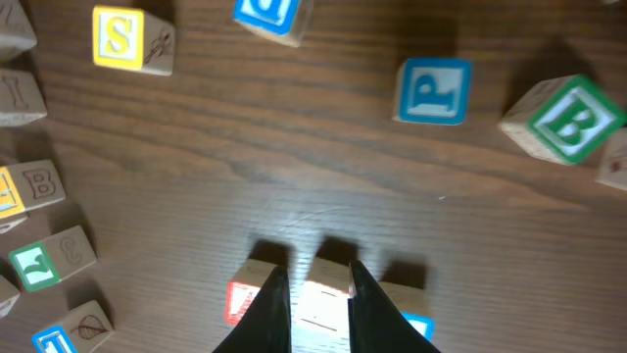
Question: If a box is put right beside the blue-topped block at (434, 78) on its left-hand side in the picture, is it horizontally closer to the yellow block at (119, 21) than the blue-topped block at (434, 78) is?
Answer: Yes

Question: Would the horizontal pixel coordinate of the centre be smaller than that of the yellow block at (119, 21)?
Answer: No

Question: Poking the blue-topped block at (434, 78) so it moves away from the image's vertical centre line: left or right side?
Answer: Left

